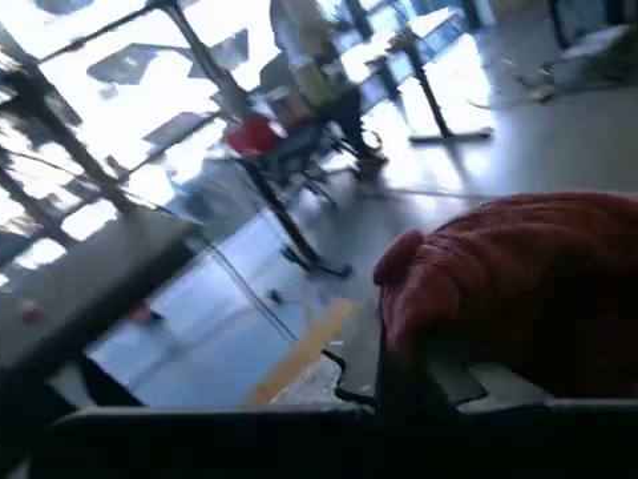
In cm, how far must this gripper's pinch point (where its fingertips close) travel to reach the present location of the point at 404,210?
253.0

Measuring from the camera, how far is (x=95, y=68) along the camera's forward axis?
260.5cm

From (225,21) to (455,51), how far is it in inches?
83.08

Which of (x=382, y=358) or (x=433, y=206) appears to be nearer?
(x=382, y=358)

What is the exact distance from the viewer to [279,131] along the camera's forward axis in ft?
8.308

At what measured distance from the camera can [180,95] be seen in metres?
2.828

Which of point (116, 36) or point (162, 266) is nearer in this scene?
point (162, 266)

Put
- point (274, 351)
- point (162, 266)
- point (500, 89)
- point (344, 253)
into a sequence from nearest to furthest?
point (162, 266) < point (274, 351) < point (344, 253) < point (500, 89)

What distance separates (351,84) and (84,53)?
1559 millimetres

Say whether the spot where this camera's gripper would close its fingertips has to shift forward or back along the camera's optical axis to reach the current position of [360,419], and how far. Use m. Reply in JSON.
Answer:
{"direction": "back", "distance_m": 0.074}

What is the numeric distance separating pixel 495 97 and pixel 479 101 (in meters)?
0.117

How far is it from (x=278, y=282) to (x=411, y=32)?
1.882 meters

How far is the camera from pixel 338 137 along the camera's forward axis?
330.2cm

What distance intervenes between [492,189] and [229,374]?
166.3cm

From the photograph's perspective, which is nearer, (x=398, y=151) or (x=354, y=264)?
(x=354, y=264)

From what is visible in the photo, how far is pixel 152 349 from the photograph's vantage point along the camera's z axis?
2825 millimetres

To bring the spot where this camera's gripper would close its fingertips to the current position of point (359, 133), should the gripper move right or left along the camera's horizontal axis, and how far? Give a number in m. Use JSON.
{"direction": "right", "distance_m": 0.278}

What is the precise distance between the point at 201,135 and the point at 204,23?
2.268ft

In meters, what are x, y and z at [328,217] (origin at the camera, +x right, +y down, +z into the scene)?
(0.076, -0.154, 3.040)

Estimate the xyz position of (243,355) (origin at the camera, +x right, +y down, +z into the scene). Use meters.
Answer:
(-0.381, 0.597, 2.234)

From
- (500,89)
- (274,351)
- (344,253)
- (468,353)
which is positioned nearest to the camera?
(468,353)

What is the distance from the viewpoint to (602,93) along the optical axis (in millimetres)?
2385

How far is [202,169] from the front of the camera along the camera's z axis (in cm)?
307.4

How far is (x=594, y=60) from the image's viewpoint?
2614 mm

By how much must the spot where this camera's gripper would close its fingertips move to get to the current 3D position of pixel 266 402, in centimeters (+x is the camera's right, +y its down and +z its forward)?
(-8.1, 17.8, 41.7)

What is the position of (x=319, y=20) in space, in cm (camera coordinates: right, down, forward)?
(0.7, -132.8, 261.8)

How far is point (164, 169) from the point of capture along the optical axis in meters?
2.983
